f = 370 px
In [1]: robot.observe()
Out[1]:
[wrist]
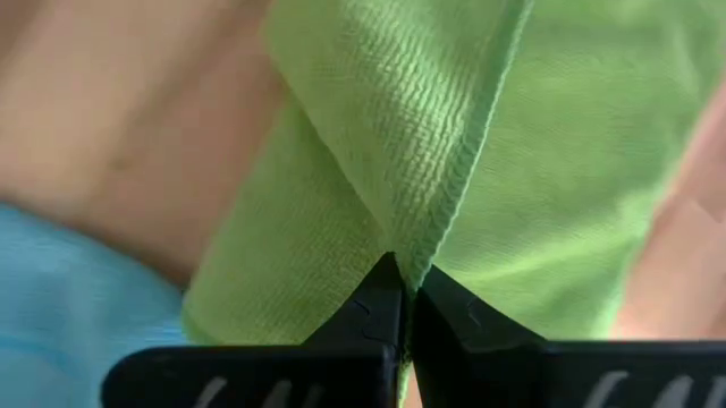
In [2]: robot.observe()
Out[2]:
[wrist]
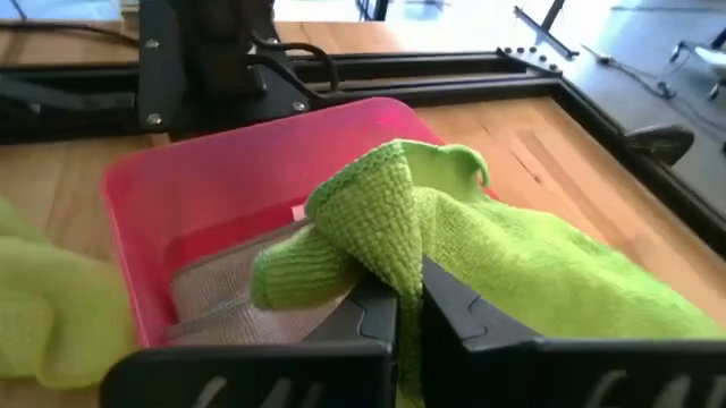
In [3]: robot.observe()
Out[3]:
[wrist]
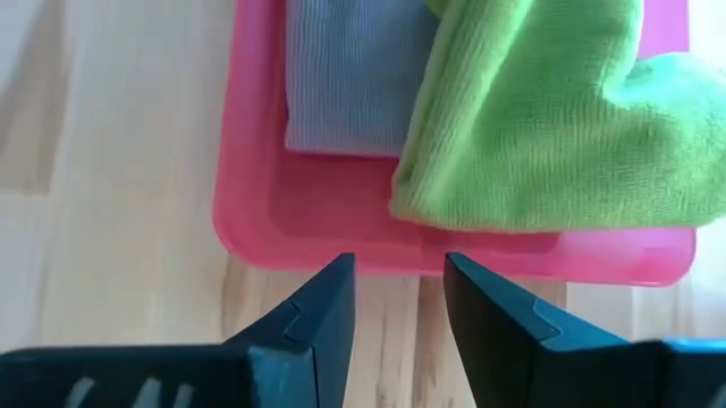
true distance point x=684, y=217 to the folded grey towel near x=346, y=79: 0.165 m
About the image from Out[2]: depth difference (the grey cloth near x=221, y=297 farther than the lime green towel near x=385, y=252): 0.110 m
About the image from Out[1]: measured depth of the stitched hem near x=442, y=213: 0.098 m
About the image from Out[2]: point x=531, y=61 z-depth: 0.445 m
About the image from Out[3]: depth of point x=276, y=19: 0.197 m
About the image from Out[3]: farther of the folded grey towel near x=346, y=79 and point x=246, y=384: the folded grey towel near x=346, y=79
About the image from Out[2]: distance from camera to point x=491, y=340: 0.059 m
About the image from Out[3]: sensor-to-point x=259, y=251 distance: 0.184 m
